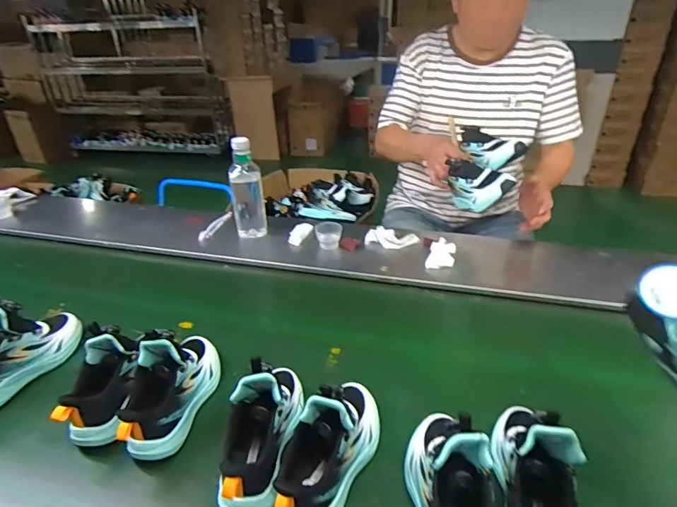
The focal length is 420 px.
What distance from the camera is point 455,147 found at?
0.968m

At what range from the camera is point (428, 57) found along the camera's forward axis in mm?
1183

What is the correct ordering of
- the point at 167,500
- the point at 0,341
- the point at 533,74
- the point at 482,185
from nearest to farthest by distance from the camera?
the point at 167,500, the point at 0,341, the point at 482,185, the point at 533,74

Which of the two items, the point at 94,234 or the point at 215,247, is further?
the point at 94,234

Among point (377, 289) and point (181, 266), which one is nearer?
point (377, 289)

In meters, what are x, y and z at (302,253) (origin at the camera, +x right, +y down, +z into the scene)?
(-0.090, -0.001, 1.055)

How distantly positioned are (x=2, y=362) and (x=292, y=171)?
134.8 centimetres

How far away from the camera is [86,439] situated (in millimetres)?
559

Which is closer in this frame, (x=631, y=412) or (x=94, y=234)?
(x=631, y=412)

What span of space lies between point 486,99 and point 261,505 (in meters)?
1.113

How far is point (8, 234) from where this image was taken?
0.947 metres

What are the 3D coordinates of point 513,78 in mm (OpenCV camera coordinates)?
(473, -473, 1130)

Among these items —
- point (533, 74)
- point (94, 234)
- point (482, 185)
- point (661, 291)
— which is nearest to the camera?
point (661, 291)

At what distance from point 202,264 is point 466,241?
0.671 meters

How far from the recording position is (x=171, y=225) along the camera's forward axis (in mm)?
1213

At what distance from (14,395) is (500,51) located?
1.290 meters

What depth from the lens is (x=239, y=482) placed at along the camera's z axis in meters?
0.445

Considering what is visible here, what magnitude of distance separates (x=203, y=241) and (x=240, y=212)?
115 millimetres

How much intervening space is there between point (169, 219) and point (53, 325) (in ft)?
1.784

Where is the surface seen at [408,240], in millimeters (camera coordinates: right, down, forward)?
(169, -31, 1007)

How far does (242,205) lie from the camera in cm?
105.4

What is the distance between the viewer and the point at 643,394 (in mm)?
635

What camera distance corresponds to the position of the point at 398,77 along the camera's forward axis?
1.218m
